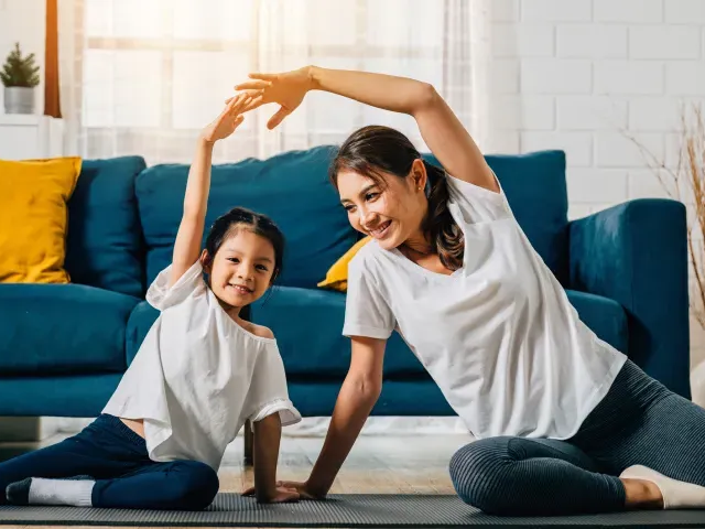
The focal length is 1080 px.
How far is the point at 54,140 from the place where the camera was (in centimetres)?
369

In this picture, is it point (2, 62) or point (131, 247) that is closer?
point (131, 247)

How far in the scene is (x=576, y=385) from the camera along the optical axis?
1766 mm

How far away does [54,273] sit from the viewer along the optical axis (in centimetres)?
291

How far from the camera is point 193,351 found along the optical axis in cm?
181

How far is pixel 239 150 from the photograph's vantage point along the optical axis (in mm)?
3962

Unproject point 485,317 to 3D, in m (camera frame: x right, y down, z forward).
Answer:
(0.21, 0.09, 1.73)

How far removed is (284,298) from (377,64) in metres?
1.71

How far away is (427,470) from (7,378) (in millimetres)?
1039

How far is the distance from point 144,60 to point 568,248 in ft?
5.93

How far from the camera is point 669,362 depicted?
2517 mm

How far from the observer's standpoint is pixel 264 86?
5.35ft

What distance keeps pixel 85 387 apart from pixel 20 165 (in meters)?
0.81

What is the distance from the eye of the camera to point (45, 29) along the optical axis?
3960mm

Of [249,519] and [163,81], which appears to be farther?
[163,81]

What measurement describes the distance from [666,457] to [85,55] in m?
2.88

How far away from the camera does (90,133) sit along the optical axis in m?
3.94

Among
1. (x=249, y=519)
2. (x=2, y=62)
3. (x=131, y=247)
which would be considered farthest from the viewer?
(x=2, y=62)

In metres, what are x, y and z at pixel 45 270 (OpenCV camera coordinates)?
(-0.83, 0.02, 2.90)

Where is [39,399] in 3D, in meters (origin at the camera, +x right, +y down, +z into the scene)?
(-0.73, 0.32, 2.52)

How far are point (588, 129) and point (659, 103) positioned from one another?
29 centimetres

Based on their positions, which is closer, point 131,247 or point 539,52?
point 131,247

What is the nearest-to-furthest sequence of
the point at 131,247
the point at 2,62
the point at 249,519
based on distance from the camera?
the point at 249,519 < the point at 131,247 < the point at 2,62
